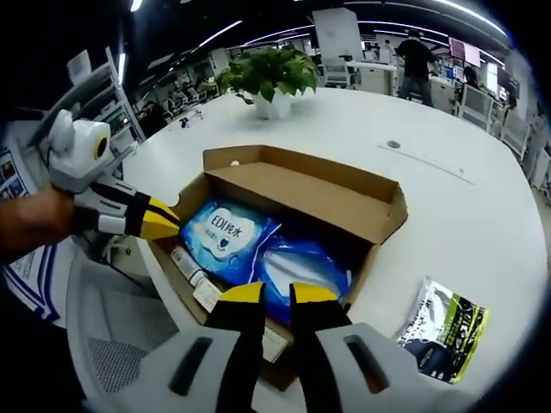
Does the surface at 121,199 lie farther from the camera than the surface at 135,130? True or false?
false
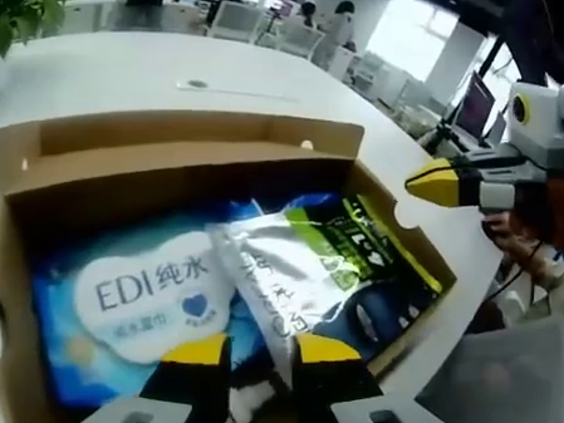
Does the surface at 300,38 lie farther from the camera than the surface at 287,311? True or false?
true
